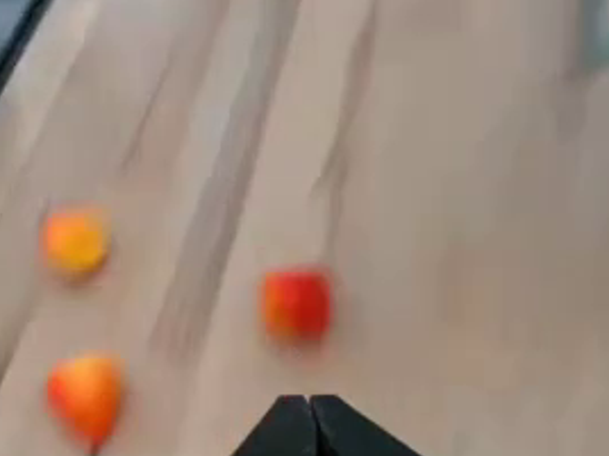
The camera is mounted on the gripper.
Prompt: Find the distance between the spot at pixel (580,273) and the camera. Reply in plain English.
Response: About 11.6 inches.

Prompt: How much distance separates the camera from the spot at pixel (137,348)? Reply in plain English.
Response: Roughly 12.2 inches.

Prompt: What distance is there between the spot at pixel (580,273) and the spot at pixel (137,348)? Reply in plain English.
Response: Roughly 7.2 inches in a straight line.

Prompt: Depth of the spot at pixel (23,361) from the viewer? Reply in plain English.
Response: Roughly 12.4 inches.

